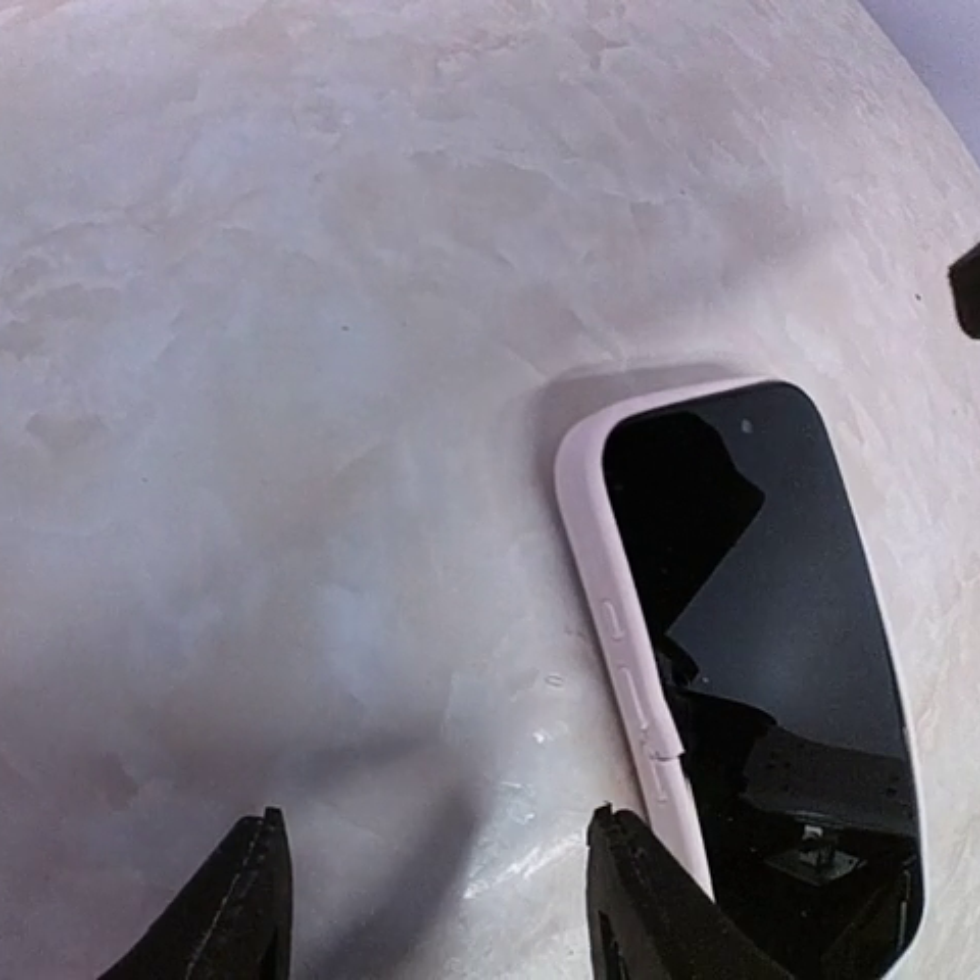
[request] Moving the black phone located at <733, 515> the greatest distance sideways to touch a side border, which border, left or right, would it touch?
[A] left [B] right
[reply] [A] left
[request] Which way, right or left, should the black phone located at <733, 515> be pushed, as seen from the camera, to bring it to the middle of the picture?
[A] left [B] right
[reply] [A] left
